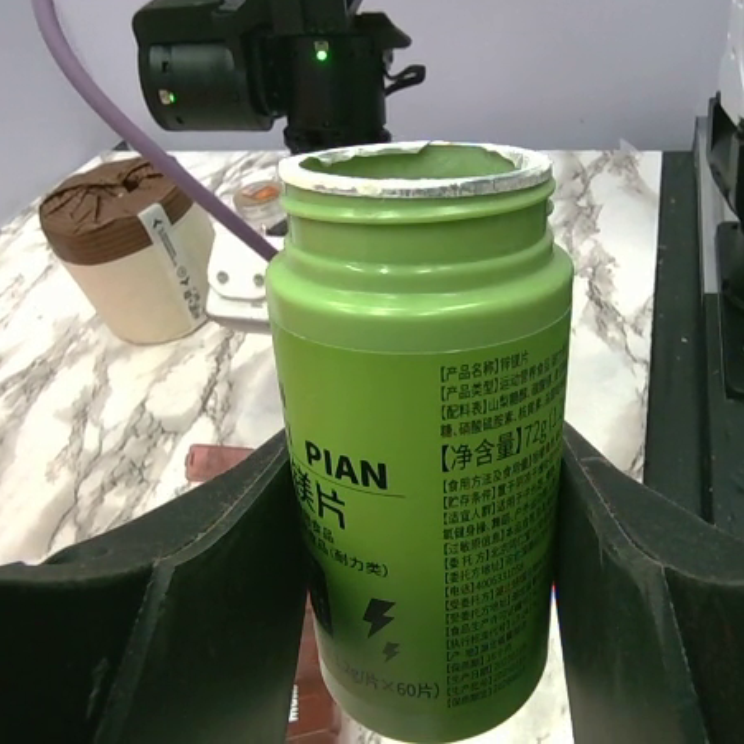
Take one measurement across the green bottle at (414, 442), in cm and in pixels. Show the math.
Actual span ≈ 4.4 cm
Edges: (289, 442), (561, 442)
Span in the image = 561 − 289 = 272 px
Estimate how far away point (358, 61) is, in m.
0.325
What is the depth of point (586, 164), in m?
0.658
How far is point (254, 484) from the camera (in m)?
0.104
